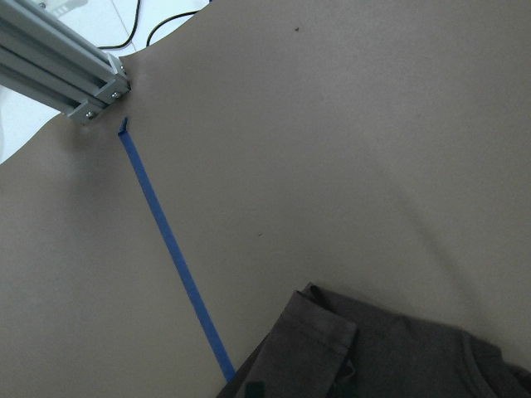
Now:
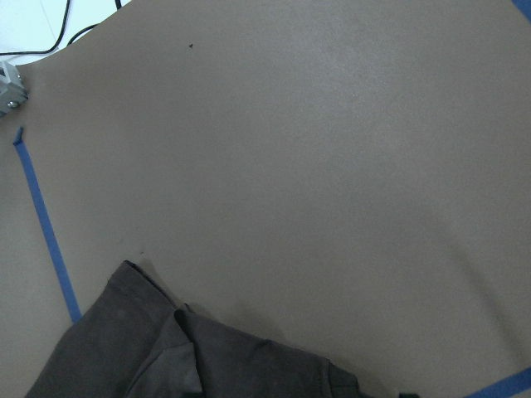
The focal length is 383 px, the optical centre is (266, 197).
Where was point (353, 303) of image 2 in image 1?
[491, 277]
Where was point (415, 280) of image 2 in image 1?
out of view
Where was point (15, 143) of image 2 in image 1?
[120, 134]
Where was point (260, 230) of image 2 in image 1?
[385, 209]
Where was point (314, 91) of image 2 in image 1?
[434, 69]
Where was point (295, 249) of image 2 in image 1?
[425, 226]
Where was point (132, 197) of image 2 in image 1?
[246, 181]
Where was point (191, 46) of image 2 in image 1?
[297, 29]
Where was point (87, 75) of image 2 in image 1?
[189, 63]
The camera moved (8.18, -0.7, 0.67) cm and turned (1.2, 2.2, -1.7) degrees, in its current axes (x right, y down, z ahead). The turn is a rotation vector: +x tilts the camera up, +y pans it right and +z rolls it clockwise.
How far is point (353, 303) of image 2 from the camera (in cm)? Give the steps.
Same point in image 1: (491, 277)
Lens distortion: small
With the camera's turn undone = (491, 277) rotated by (-1.2, -2.2, 1.7) degrees = (470, 290)
Parallax in x = 470 - 353 = 117 px
Pixels from centre = 470 - 266 = 204 px
Depth = (focal length * move right - pixels from centre * move ahead) / parallax = (383 * 8.18 - 204 * 0.67) / 117 = (3132.94 - 136.68) / 117 = 2996.26 / 117 = 25.6 cm
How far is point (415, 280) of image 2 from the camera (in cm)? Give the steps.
Same point in image 1: out of view, so can't triangulate
Depth ≈ 24.6 cm
